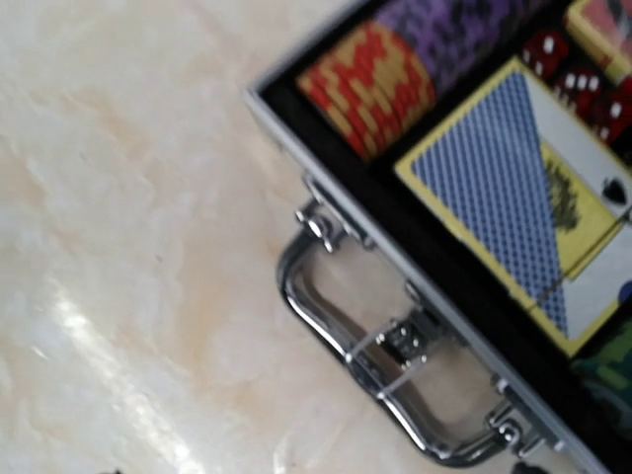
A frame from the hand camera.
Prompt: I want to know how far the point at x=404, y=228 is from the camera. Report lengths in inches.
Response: The camera is 6.4 in from the point at x=404, y=228.

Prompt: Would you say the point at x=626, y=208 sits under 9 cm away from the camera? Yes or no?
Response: no

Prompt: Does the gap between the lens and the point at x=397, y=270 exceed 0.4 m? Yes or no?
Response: no

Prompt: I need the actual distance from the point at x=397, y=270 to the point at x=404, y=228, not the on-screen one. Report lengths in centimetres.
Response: I'd say 1.5 cm.

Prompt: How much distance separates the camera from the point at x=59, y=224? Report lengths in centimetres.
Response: That's 21.2 cm.

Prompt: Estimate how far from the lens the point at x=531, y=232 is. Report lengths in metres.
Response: Looks like 0.165 m.

